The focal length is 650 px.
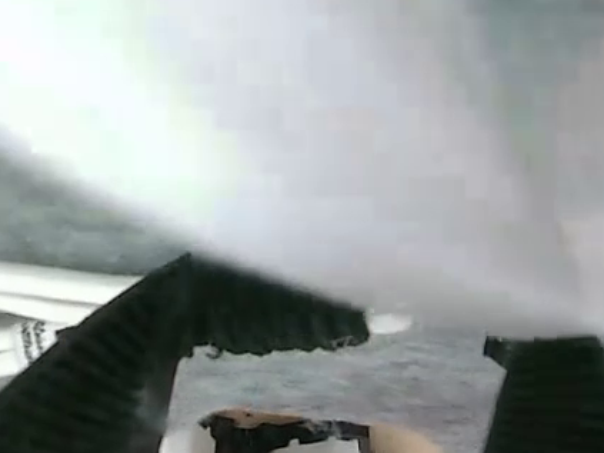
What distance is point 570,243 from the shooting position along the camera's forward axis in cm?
12.3

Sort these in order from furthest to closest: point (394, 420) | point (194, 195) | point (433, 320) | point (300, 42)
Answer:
point (394, 420) > point (433, 320) > point (194, 195) > point (300, 42)

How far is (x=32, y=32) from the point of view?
88 mm

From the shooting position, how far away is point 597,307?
0.14m

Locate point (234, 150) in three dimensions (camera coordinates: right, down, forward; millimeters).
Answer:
(-11, -13, 107)

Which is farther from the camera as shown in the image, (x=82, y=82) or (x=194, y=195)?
(x=194, y=195)

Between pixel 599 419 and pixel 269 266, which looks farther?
pixel 269 266

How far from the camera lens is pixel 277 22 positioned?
86 millimetres

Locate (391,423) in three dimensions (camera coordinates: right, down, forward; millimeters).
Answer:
(27, 61, 207)

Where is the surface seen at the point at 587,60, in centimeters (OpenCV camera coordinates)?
(3.8, -2.2, 8.9)

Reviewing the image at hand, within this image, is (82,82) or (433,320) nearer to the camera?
(82,82)

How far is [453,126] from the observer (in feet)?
0.33

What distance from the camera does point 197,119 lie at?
0.10 m

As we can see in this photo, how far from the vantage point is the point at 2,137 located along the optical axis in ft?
0.35

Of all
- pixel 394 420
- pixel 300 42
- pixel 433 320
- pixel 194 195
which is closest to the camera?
pixel 300 42

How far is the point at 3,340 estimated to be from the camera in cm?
16.9

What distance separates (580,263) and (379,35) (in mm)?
66

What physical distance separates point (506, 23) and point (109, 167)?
68mm

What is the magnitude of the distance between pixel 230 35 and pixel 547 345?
6.9 centimetres

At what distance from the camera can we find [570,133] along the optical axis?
100mm

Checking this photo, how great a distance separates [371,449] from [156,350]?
0.15 metres

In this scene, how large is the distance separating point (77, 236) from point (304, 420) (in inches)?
4.61
